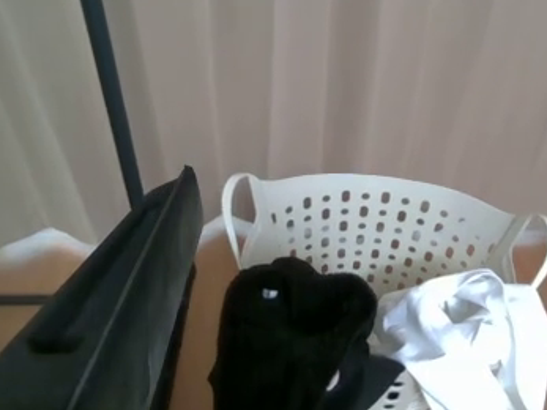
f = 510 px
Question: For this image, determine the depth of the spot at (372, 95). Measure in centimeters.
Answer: Roughly 93.1 cm

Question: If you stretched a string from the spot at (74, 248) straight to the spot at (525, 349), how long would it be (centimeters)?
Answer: Roughly 95.6 cm

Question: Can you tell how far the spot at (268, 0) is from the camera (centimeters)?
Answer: Roughly 82.8 cm

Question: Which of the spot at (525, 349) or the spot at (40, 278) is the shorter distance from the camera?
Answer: The spot at (525, 349)

